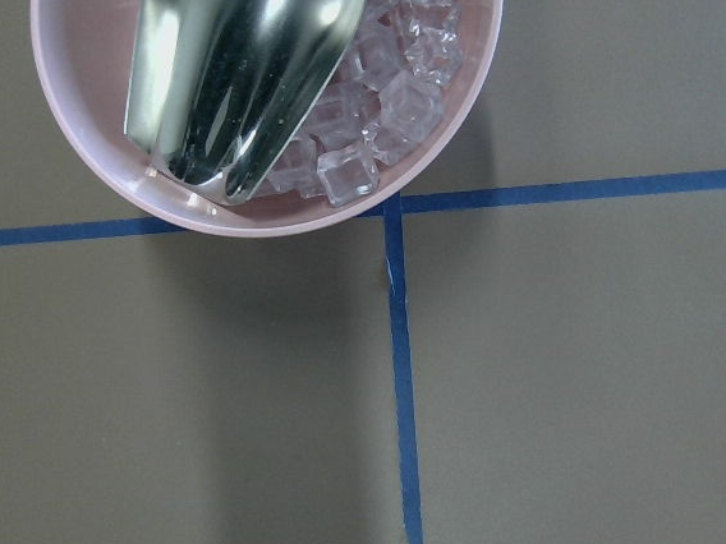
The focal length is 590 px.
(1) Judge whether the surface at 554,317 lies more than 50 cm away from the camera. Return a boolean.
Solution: False
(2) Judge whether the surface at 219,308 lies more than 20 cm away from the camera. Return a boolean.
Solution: True
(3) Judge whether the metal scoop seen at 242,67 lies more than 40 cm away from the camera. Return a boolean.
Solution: False
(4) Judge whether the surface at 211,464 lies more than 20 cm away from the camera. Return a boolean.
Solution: True
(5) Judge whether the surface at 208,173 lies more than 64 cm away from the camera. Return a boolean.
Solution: False
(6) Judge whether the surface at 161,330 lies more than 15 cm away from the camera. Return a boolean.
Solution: True
